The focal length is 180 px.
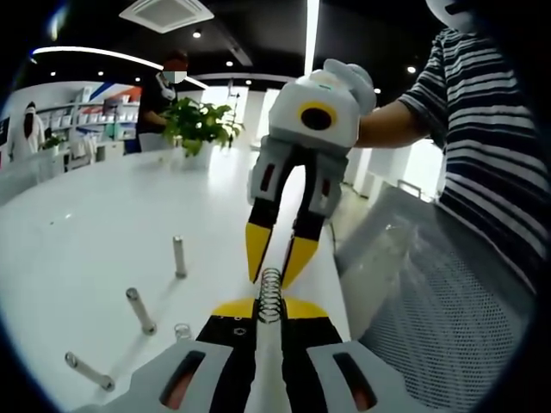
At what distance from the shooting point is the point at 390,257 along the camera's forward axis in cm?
23.0

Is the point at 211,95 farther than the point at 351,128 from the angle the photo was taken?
Yes

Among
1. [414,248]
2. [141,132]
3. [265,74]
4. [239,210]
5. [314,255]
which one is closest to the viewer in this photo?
[414,248]

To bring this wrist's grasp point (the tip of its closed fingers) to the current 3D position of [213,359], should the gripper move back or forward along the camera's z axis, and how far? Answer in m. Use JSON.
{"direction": "back", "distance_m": 0.071}

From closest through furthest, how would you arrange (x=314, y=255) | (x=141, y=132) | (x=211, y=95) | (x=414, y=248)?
(x=414, y=248)
(x=314, y=255)
(x=141, y=132)
(x=211, y=95)

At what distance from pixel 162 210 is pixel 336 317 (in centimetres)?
38.2

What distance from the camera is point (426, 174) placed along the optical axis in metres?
2.79

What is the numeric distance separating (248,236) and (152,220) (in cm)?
26.6

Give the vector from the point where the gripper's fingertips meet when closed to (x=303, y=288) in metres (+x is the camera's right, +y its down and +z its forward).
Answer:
(0.039, 0.044, 0.113)

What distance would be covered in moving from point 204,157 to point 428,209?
0.78 metres

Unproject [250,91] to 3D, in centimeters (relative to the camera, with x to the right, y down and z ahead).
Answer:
(-61.1, -333.8, 419.8)

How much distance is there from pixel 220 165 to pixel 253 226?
820 millimetres

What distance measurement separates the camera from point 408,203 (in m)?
0.23

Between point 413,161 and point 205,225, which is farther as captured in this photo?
point 413,161

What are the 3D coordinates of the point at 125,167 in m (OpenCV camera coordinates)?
(-0.688, -0.212, 0.627)

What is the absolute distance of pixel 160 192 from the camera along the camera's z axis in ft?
1.43

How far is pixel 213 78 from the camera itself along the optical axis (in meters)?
4.00

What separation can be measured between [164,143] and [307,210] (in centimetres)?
135.9

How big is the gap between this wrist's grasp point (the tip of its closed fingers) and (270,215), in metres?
0.07

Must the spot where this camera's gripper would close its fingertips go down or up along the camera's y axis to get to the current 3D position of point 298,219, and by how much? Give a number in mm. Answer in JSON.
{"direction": "up", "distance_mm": 53}

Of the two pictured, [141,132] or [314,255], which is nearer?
[314,255]

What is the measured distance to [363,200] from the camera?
13.118ft

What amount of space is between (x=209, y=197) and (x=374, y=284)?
42.5cm

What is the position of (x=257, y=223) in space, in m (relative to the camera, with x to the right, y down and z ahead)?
(-0.012, 0.009, 0.145)

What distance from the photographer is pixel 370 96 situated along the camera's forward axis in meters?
0.11

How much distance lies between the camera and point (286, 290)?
0.22 m

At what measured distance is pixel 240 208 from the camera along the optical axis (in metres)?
0.43
